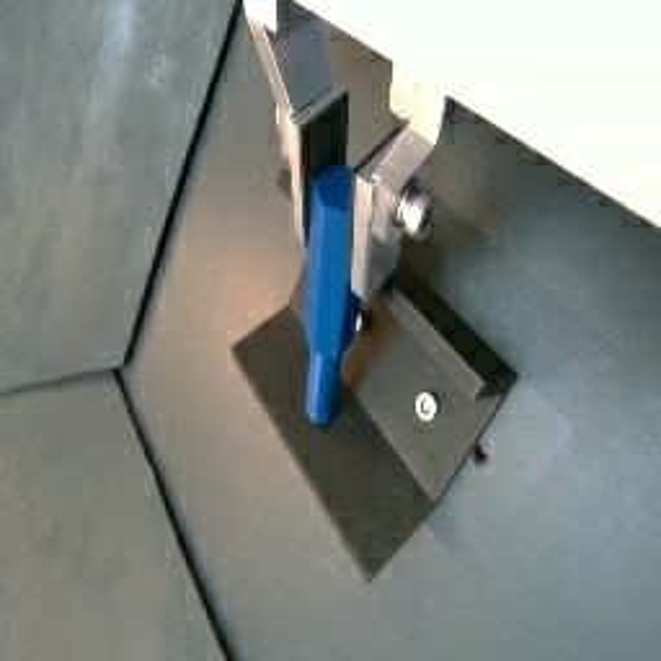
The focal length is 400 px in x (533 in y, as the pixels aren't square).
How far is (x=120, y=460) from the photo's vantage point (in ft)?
1.14

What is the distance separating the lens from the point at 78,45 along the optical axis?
29.8cm

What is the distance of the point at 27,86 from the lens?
30.8 centimetres

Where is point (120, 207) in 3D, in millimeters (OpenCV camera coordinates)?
(-169, -76, 334)

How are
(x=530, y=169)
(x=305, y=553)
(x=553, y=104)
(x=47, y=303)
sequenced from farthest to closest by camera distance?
(x=47, y=303)
(x=305, y=553)
(x=530, y=169)
(x=553, y=104)

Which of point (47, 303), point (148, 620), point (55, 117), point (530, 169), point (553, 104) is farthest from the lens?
point (47, 303)

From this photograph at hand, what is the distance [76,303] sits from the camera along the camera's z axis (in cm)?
36.0

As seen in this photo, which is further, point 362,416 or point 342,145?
point 362,416

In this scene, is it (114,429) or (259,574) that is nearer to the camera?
(259,574)

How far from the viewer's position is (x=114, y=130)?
316mm

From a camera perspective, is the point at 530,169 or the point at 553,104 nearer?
the point at 553,104

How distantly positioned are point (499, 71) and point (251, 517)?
0.835 feet

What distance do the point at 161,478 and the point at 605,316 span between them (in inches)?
12.85

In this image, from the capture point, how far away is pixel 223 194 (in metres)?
0.30

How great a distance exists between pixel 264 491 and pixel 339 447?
88mm

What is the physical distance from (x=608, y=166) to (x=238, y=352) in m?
0.19

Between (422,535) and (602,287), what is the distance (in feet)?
0.37

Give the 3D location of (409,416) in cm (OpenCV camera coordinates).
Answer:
(4.2, 3.2, 19.5)

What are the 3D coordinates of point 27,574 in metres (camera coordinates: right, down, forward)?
(-0.228, 0.142, 0.308)

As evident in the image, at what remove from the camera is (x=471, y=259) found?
0.607 feet

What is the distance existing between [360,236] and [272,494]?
17.8cm

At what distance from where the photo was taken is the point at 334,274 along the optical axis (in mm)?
146

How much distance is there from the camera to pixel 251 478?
0.27 m
